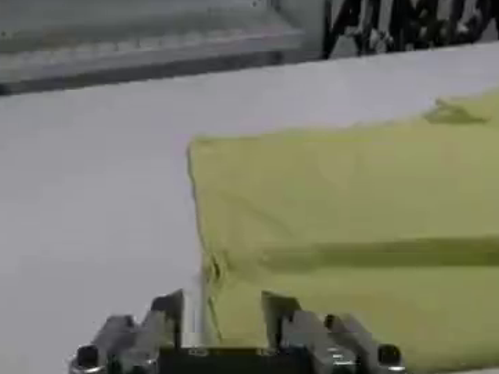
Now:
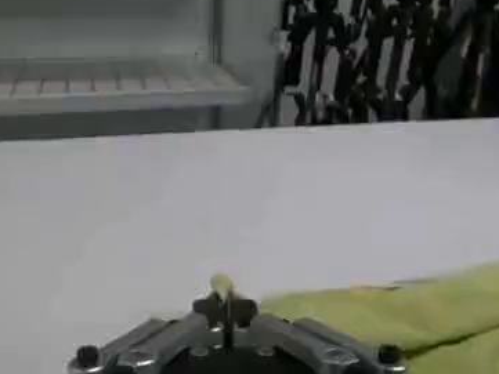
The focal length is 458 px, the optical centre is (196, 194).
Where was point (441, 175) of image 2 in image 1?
[446, 91]
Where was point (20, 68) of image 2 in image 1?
[99, 30]
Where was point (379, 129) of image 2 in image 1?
[406, 57]
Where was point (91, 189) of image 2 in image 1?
[155, 116]
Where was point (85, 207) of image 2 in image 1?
[150, 127]
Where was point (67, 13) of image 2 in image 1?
out of view
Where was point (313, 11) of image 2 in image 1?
out of view
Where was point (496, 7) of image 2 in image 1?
out of view
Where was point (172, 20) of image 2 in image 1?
out of view
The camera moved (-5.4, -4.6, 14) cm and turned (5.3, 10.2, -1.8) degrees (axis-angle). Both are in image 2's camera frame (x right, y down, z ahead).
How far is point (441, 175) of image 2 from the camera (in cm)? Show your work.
Match in image 1: (446, 91)
Lens distortion: small
Corrected for the turn = (446, 91) rotated by (-5.3, -10.2, 1.8) degrees = (348, 147)
Shift in x = 348 - 441 = -93 px
Pixels from centre = 348 - 196 = 152 px
Depth = (focal length · move right - pixels from centre · move ahead) / shift = (458 · (-5.4) - 152 · 14) / (-93) = (-2473.2 - 2128) / (-93) = -4601.2 / (-93) = 49.5 cm
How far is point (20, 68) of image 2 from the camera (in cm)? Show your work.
Match in image 1: (99, 30)
Lens distortion: small
Corrected for the turn = (99, 30) rotated by (-5.3, -10.2, 1.8) degrees = (19, 65)
Shift in y = 65 - 68 = -3 px, too small to triangulate
Depth ≈ 117.4 cm
